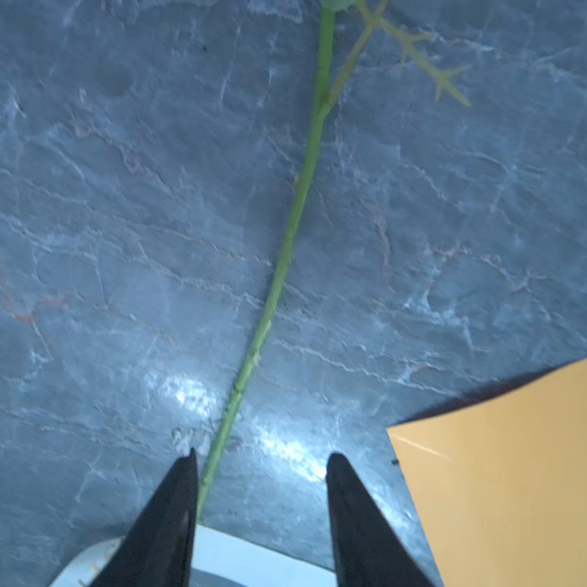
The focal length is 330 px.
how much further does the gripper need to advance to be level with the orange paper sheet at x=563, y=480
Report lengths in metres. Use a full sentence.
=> Along the tool axis, the orange paper sheet at x=563, y=480 sits beyond the tool tip by 0.035 metres.
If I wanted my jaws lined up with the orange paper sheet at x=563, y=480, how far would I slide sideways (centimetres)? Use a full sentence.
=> The arm's lateral step to align the jaws with the orange paper sheet at x=563, y=480 is 14.3 centimetres right.
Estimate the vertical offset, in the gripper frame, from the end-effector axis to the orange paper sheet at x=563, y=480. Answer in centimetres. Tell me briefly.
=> It's 5.3 centimetres down.
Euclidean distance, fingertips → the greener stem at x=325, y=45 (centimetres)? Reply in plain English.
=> Straight-line range from the fingertips to the greener stem at x=325, y=45: 13.9 centimetres.
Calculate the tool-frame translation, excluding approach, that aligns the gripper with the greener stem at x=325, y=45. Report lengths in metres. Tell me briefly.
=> It's 0.028 metres right and 0.108 metres up.
